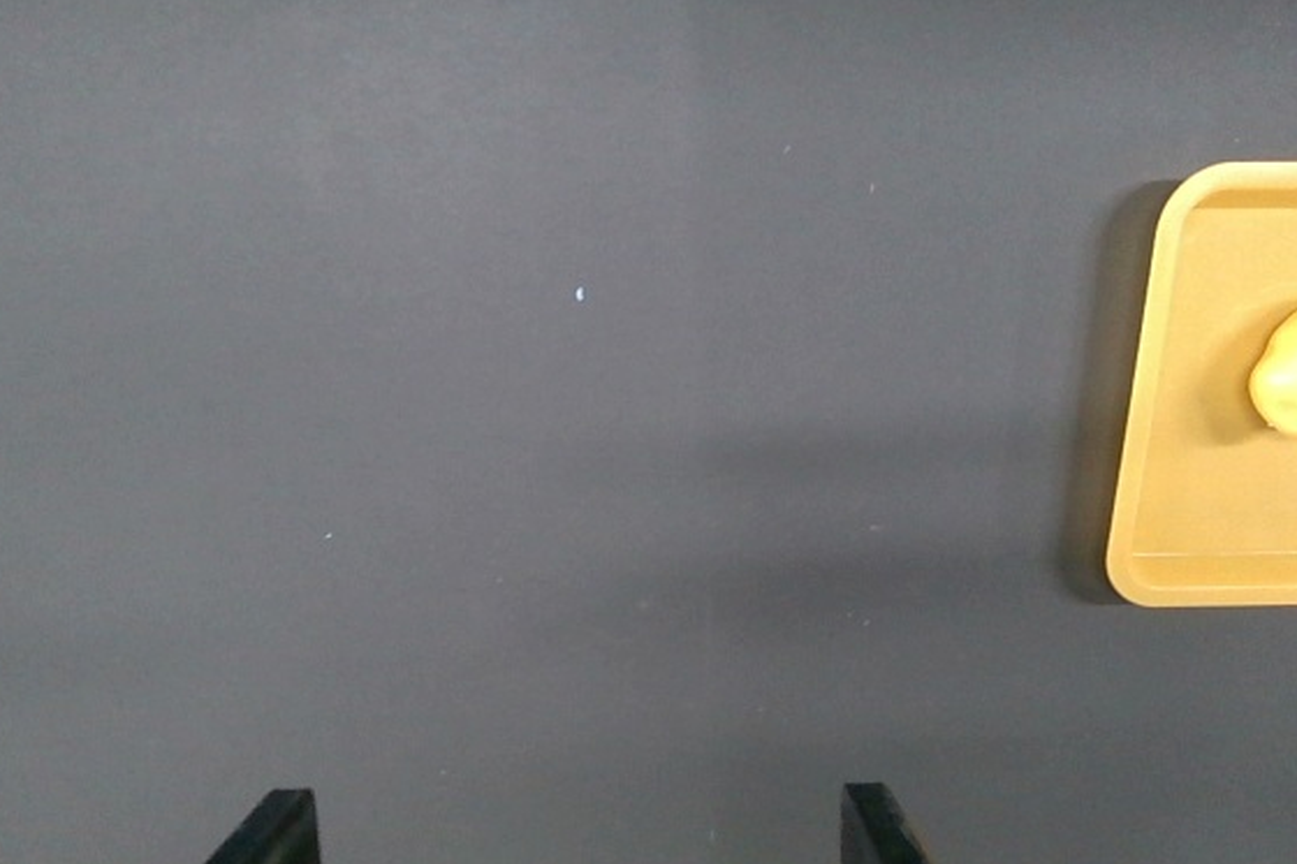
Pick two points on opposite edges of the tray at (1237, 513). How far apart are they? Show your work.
Actual size ≈ 26.7 cm
Edges: (1240, 163), (1240, 603)
Size in pixels = 603 − 163 = 440 px
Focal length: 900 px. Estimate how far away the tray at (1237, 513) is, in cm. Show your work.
Distance = focal length × actual size ÷ size in pixels = 900 × 26.7 ÷ 440 = 54.6 cm
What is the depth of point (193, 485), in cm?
55.7
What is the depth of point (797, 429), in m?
0.56
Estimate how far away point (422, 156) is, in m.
0.51
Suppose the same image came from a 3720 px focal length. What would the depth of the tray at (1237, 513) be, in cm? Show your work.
Distance = focal length × actual size ÷ size in pixels = 3720 × 26.7 ÷ 440 = 225.7 cm
